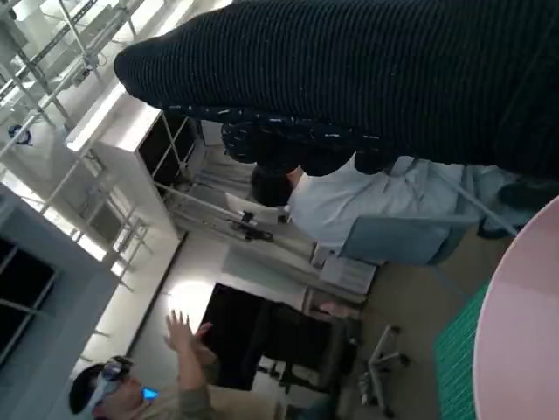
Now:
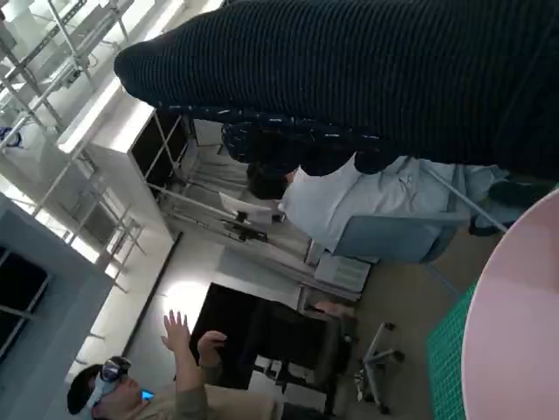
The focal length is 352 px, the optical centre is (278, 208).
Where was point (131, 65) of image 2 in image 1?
on the gripper
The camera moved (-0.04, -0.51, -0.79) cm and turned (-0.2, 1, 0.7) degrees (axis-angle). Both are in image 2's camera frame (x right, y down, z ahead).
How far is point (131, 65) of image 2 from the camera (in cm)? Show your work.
In image 1: it moves with the camera, so can't triangulate
Depth ≈ 9.5 cm
